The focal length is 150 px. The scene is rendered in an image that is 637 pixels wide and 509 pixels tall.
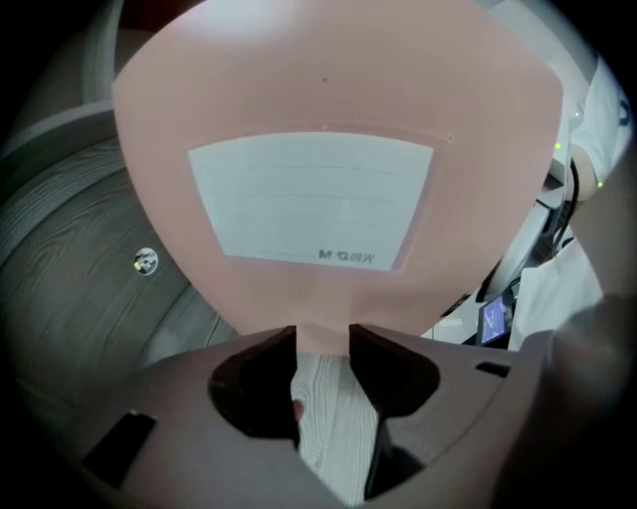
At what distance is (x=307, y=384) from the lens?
0.168 metres

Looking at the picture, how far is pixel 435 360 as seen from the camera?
0.038 meters

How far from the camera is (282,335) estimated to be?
0.261 feet

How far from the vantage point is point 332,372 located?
0.607 feet

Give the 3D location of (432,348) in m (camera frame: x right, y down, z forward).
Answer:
(0.046, 0.038, 0.045)

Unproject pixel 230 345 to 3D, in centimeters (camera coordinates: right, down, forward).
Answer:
(-4.0, 4.3, 5.7)

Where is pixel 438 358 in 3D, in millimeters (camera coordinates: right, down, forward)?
(43, 38, 38)

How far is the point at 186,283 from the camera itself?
285mm

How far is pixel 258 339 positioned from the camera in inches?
2.73

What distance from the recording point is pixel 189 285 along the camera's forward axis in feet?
0.935

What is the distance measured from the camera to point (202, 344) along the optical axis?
19.4 cm

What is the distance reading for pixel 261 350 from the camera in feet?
0.194
